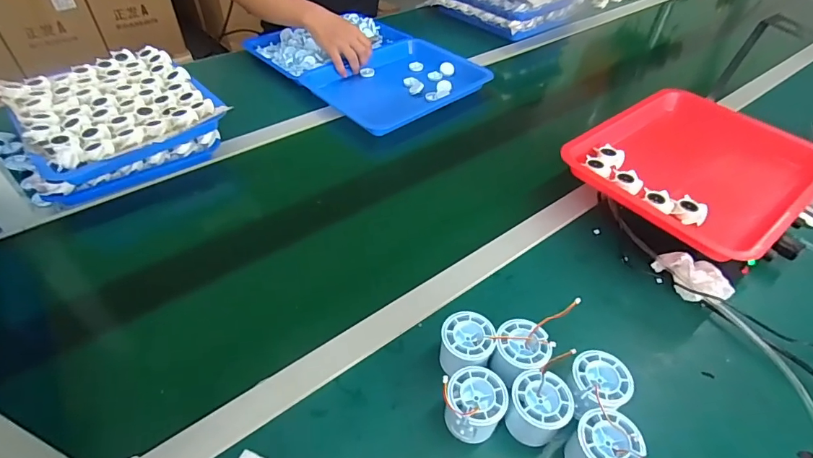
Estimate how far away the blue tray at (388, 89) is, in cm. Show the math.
Edges: (299, 81), (493, 76)
Real size ≈ 40.3 cm
Size in pixels = sqrt((493 - 299)^2 + (81 - 76)^2) = 194 px
Focal length ≈ 440 px
Depth = focal length * real size / size in pixels = 440 * 40.3 / 194 = 91.4 cm
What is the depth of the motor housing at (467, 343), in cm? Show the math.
Edges: (452, 314), (452, 374)
Real size ≈ 6.5 cm
Size in pixels = 374 - 314 = 60 px
Depth = focal length * real size / size in pixels = 440 * 6.5 / 60 = 47.7 cm
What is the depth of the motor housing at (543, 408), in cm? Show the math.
Edges: (538, 370), (538, 447)
Real size ≈ 7.5 cm
Size in pixels = 447 - 370 = 77 px
Depth = focal length * real size / size in pixels = 440 * 7.5 / 77 = 42.9 cm
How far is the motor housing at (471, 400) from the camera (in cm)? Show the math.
Edges: (475, 366), (475, 444)
Real size ≈ 7.6 cm
Size in pixels = 444 - 366 = 78 px
Depth = focal length * real size / size in pixels = 440 * 7.6 / 78 = 42.9 cm
